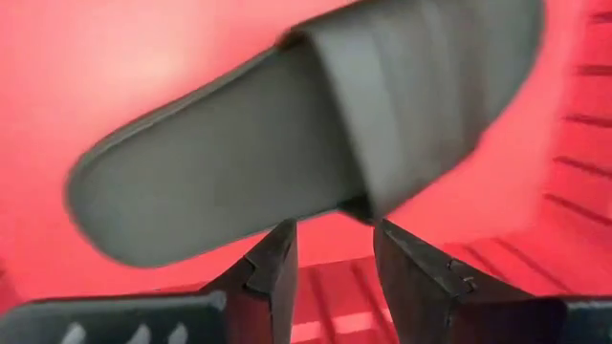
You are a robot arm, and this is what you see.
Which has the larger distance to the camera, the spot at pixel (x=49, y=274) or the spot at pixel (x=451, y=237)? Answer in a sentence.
Of the spot at pixel (x=49, y=274) and the spot at pixel (x=451, y=237), the more distant from the viewpoint is the spot at pixel (x=451, y=237).
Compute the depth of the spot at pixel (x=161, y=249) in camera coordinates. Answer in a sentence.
Relative to the camera, the spot at pixel (x=161, y=249) sits at a depth of 20.5 centimeters.
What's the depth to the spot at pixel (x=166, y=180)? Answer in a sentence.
The z-distance from the camera to the spot at pixel (x=166, y=180) is 18.9 centimeters.
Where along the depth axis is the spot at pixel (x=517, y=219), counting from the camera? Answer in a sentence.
The depth at the spot at pixel (x=517, y=219) is 25.1 centimeters.
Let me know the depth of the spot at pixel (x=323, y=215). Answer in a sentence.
The camera's distance to the spot at pixel (x=323, y=215) comes out to 21.7 centimeters.
